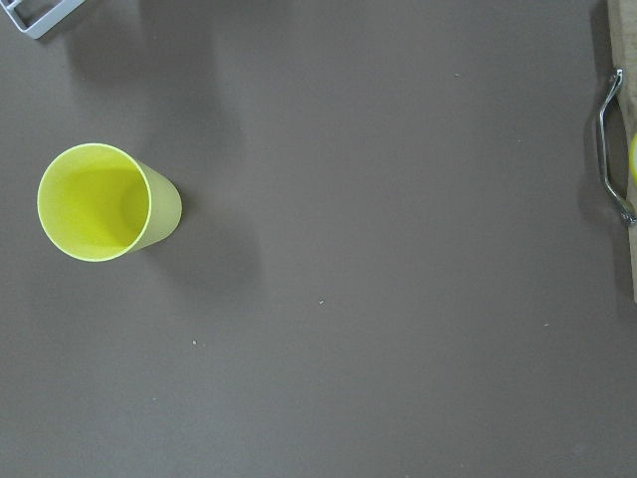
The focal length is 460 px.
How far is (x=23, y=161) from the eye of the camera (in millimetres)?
382

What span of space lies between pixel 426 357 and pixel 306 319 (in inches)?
3.92

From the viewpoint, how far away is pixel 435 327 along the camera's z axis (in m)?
0.364

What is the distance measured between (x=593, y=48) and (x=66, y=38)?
418 mm

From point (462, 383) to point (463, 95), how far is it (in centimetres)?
22.5

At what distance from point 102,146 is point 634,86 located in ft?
1.222

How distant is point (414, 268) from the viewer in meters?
0.364

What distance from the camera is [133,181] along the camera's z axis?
0.368 meters

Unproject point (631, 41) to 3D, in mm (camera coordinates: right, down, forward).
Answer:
(227, -146, 333)

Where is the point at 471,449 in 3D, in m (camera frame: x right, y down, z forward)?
(0.120, 0.164, 0.365)

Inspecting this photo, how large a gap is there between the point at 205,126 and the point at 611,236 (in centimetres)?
32.8

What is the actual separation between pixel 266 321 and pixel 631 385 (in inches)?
11.34

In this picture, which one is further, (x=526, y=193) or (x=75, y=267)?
(x=75, y=267)

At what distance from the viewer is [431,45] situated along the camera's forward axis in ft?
1.178

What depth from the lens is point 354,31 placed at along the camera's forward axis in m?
0.363

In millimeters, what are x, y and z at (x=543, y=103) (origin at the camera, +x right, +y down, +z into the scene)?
(172, -106, 354)

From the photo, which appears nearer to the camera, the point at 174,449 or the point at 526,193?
the point at 526,193

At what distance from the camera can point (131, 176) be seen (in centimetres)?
36.4

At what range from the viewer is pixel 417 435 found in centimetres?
36.7

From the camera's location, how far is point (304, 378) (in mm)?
372
